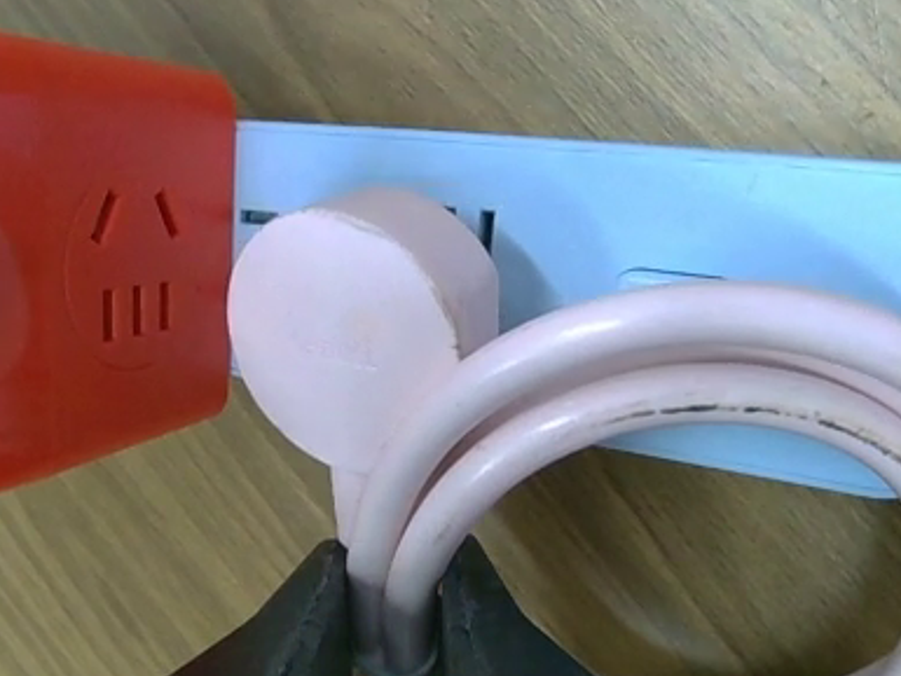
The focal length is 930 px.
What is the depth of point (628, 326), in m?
0.10
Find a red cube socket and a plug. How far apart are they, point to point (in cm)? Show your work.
Red cube socket: at (50, 174), depth ≈ 11.9 cm
Plug: at (363, 291), depth ≈ 11.5 cm
Offset across the image ≈ 4.4 cm
Depth offset = 11.9 - 11.5 = 0.4 cm
Straight-line distance = √(offset across the image² + depth offset²) = √(4.4² + 0.4²) = 4.4 cm
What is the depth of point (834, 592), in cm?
15.6
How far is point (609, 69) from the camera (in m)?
0.15
